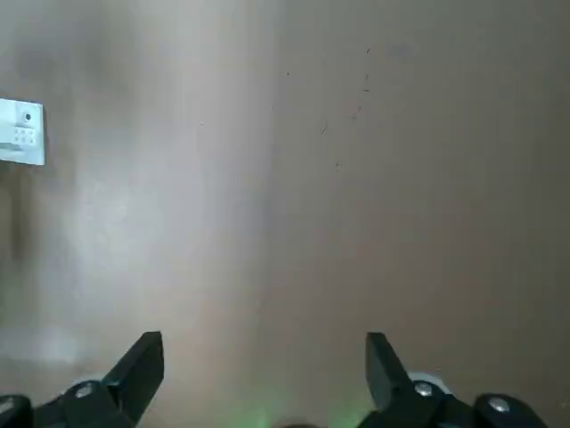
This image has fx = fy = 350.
1. What's the depth of the spot at pixel (346, 298) in this frame? Report lengths in inches.
I'd say 23.4 inches.
2. Depth reading at the spot at pixel (175, 296)? Report lengths in inches.
24.1 inches or so.
3. In this picture, how far from the camera is the spot at pixel (491, 262)? Report lengths in inches.
Estimated at 22.3 inches.
4. What's the camera's distance to the spot at pixel (487, 270)? Report lengths in inches.
Its depth is about 22.4 inches.
5. Depth to the spot at pixel (297, 284), please. Report lengths in inches.
It's roughly 23.4 inches from the lens.
6. depth of the spot at pixel (399, 111)
Report lengths in inches.
Close to 20.7 inches.
7. Calculate the distance from the spot at pixel (175, 296) to the spot at pixel (399, 111). Report lengths in inches.
Best guess: 19.1 inches.
